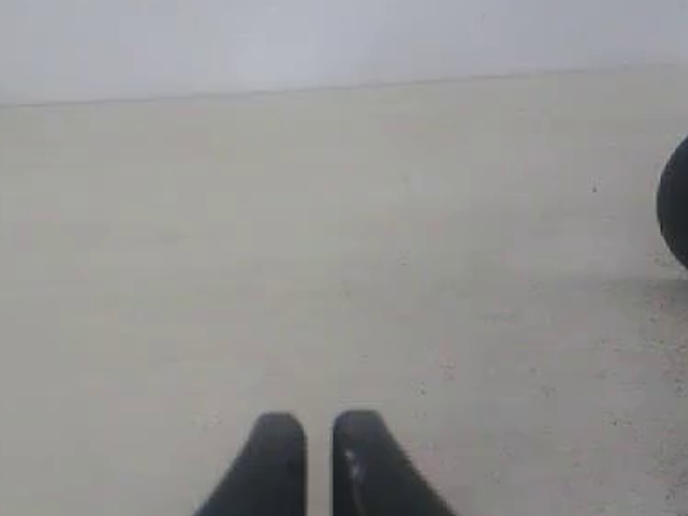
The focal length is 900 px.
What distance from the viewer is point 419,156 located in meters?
0.541

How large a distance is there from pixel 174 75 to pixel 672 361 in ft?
1.319

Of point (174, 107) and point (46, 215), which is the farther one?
point (174, 107)

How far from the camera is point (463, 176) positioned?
521mm

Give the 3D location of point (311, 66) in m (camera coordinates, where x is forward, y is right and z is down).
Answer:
(0.641, -0.023, -0.136)

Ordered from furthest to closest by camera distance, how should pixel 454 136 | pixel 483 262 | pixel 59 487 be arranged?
pixel 454 136
pixel 483 262
pixel 59 487

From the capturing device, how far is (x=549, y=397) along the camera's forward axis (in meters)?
0.370

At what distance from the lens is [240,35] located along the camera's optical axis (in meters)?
0.626

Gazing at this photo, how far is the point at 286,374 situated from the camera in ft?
1.253

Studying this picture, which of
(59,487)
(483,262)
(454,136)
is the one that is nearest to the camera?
(59,487)

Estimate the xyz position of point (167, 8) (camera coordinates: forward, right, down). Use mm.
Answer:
(614, -120, -170)

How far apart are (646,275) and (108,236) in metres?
0.273

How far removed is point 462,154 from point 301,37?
0.528ft

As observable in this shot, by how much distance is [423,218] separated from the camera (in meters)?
0.483

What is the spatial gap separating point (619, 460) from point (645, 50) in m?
0.389

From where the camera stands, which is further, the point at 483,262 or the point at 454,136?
the point at 454,136

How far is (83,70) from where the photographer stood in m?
0.637

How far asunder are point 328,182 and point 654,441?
24.0cm

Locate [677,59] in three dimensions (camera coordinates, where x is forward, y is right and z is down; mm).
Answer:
(649, 235, -140)

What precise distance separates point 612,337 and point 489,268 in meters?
0.071

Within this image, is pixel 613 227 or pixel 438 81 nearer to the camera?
pixel 613 227

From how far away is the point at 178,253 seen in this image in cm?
46.0

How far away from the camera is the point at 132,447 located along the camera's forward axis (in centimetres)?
34.8
